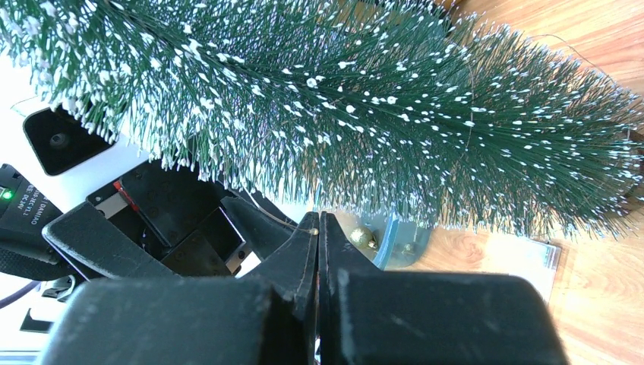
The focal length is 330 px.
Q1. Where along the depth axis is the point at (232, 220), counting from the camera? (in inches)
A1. 8.3 inches

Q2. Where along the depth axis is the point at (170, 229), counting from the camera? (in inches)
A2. 7.4 inches

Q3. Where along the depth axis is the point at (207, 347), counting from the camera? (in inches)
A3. 1.2 inches

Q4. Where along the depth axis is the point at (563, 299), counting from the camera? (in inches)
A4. 10.8 inches

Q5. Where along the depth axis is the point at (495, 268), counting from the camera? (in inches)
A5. 13.2 inches

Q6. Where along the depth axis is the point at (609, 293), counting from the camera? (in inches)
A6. 9.7 inches

